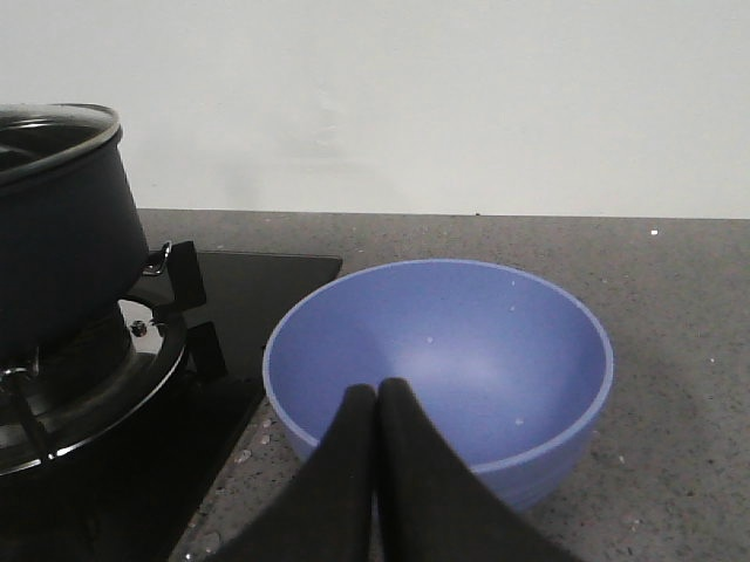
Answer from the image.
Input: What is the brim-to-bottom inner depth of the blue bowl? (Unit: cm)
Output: 7
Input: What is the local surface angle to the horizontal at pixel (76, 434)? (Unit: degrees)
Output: 13
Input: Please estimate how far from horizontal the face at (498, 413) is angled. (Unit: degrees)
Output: 22
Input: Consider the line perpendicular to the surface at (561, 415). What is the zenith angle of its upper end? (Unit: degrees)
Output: 70
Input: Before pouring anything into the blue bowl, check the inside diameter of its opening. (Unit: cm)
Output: 14
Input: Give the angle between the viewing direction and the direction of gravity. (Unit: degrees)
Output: 60
